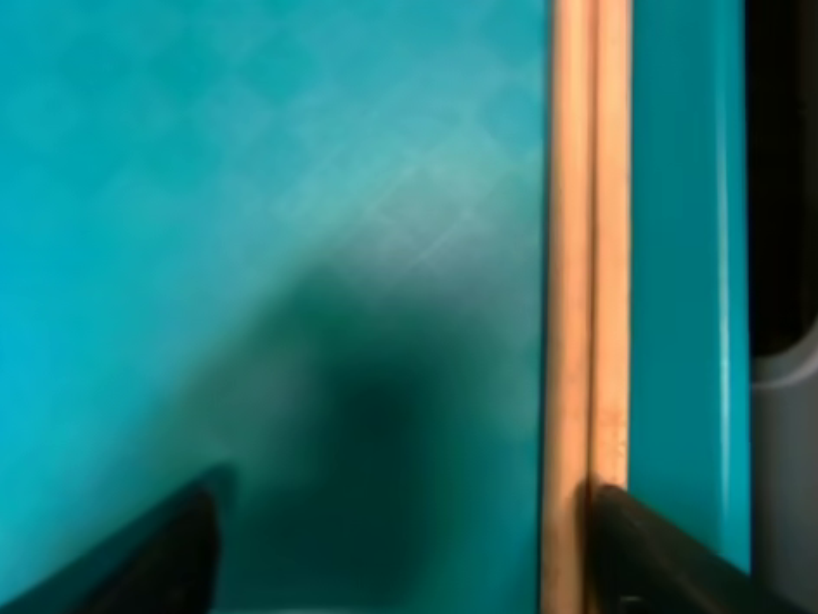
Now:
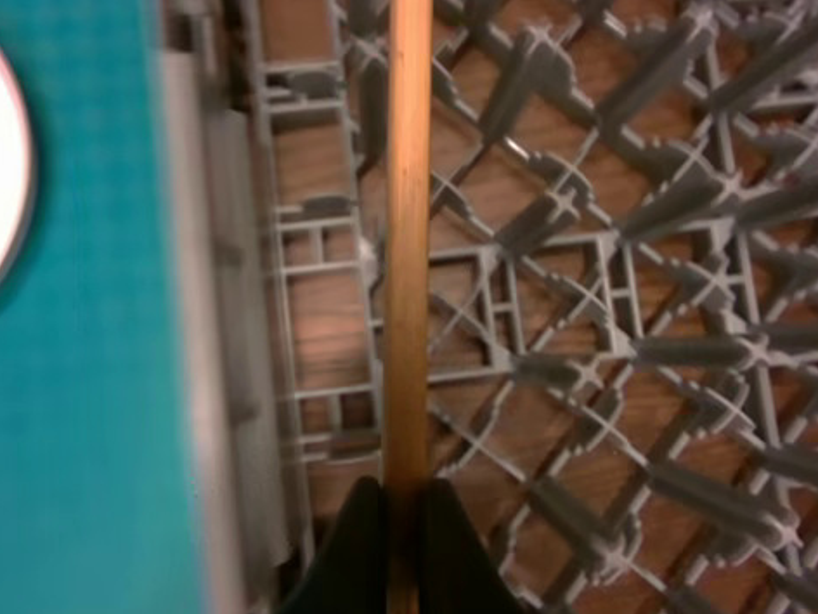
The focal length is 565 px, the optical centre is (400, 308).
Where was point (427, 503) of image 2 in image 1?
on the gripper
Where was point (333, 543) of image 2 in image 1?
on the gripper
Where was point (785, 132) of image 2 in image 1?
out of view
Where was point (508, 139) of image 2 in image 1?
out of view
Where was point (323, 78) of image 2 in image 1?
out of view
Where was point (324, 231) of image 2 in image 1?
out of view
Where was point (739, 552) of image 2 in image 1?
out of view
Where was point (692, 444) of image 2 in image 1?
out of view
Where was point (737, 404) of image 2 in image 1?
out of view
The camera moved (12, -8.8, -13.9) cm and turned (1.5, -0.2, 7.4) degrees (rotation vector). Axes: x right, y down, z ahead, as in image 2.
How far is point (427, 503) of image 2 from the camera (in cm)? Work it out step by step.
In image 1: it moves with the camera, so can't triangulate
Depth ≈ 8.4 cm
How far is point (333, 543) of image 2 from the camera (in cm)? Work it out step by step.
In image 1: it moves with the camera, so can't triangulate
Depth ≈ 7.1 cm
